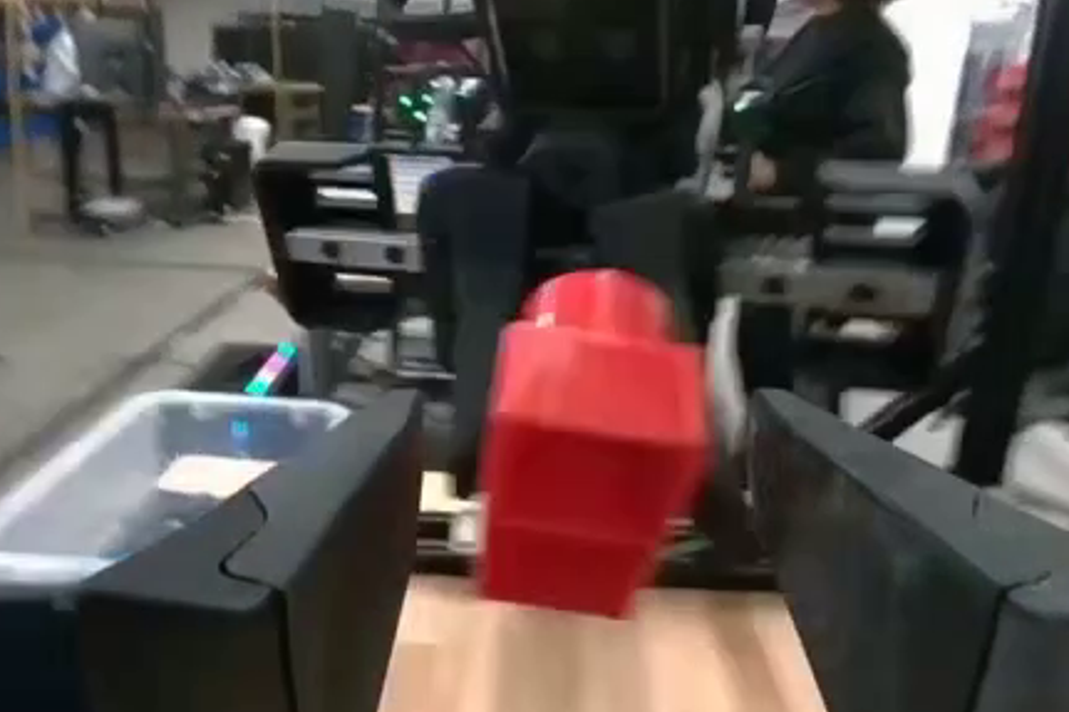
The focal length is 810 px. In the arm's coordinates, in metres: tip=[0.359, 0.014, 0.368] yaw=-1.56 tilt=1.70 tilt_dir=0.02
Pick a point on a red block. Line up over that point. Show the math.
Red block: pixel (584, 440)
Spot straight below the gripper: (595, 433)
Error right in the picture ≈ -0.002 m
Error up in the picture ≈ -0.001 m
Picture right, in the arm's axes = (cos(yaw), sin(yaw)) = (cos(-1.56), sin(-1.56)) = (0.011, -1.000)
Picture up, in the arm's axes = (-sin(yaw), cos(yaw)) = (1.000, 0.011)
Move = error right × picture right + error up × picture up = -0.002 × (0.011, -1.000) + (-0.001) × (1.000, 0.011) = (-0.001, 0.002) m
Goal = tip + move = (0.359, 0.014) + (-0.001, 0.002) = (0.358, 0.016) m
Length of the move = √((-0.001)² + 0.002²) = 0.002 m
Lined up before moving (within 0.02 m)? 0.002 < 0.02, so yes
